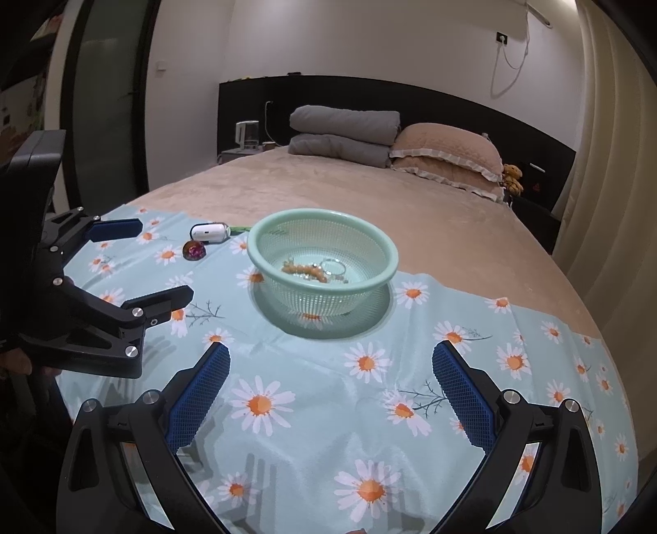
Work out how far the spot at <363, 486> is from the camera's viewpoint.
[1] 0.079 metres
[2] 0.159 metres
[2]
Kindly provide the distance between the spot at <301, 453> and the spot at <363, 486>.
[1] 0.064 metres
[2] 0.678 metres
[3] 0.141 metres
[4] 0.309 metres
[1]
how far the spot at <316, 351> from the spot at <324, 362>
0.018 metres
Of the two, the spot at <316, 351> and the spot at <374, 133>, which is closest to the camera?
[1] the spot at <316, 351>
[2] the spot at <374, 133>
[1]
